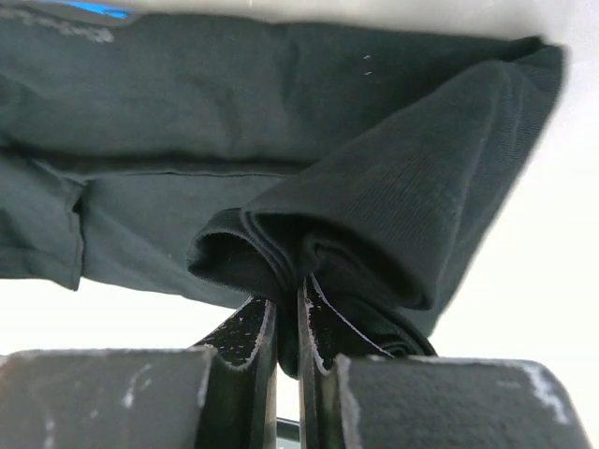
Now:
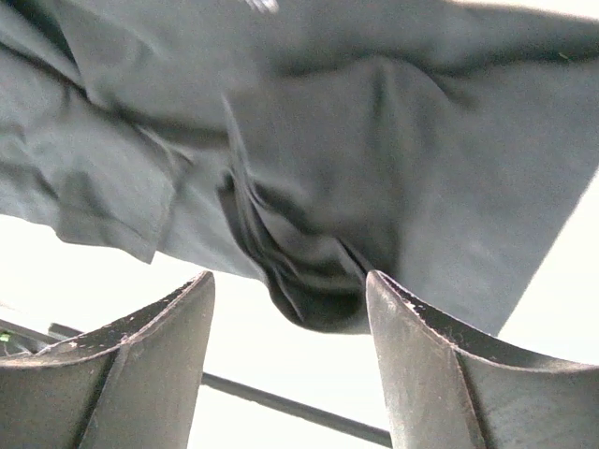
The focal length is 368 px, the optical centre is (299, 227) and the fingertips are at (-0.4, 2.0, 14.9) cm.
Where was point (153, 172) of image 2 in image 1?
[52, 201]
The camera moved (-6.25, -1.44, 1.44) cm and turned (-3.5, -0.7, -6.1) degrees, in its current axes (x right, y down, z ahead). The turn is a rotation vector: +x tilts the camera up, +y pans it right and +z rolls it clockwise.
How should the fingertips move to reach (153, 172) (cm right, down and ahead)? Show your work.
Match in image 1: (52, 201)
Lens distortion: small
Without the rotation = (52, 201) rotated by (3.5, 0.7, 6.1) degrees = (62, 153)
Shift in x = 62 - 153 = -91 px
Pixels from centre = 62 - 299 = -237 px
Depth = (focal length · move right - pixels from centre · move ahead) / shift = (368 · (-6.25) - (-237) · 1.44) / (-91) = (-2300 - (-341.28)) / (-91) = -1958.72 / (-91) = 21.5 cm
Right of the camera = (x - centre x) · depth / focal length = (153 - 299) · 21.5 / 368 = -8.5 cm
Down from the camera = (y - centre y) · depth / focal length = (172 - 227) · 21.5 / 368 = -3.2 cm
From the fingertips = (right, down, depth) - fingertips = (-8.5, -3.2, 21.5) - (-0.4, 2.0, 14.9) = (-8.1, -5.2, 6.6) cm
Would closing now pinch that exact spot? no
